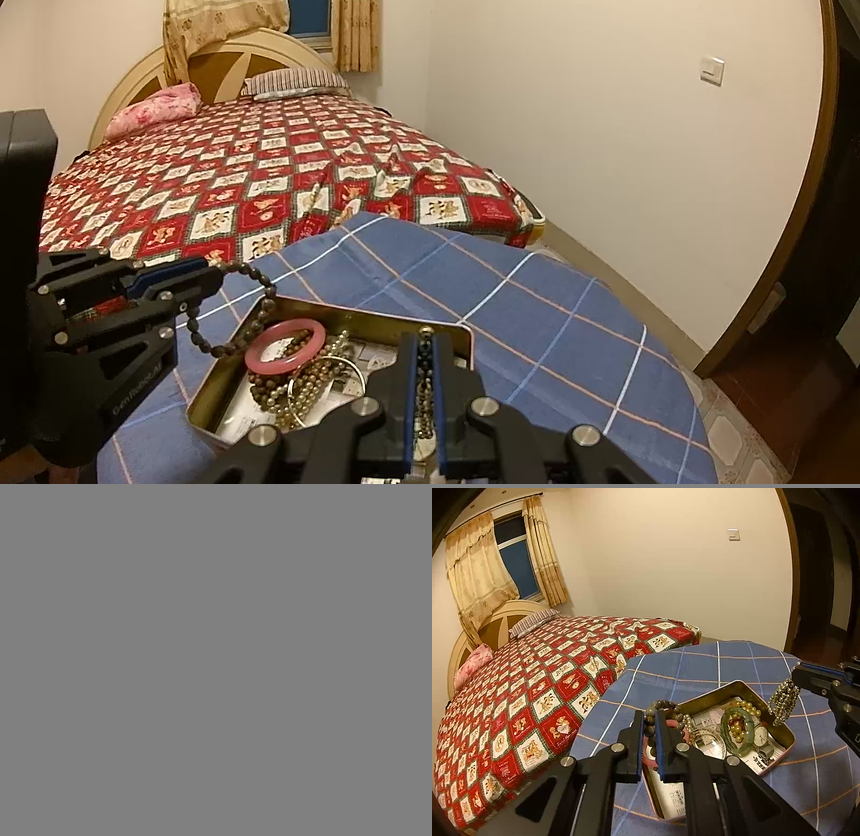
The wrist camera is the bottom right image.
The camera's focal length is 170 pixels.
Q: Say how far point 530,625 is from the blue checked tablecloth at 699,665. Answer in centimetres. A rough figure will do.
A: 179
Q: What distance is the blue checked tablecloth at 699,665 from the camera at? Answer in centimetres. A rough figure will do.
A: 37
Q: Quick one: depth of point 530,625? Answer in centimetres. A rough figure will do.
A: 139
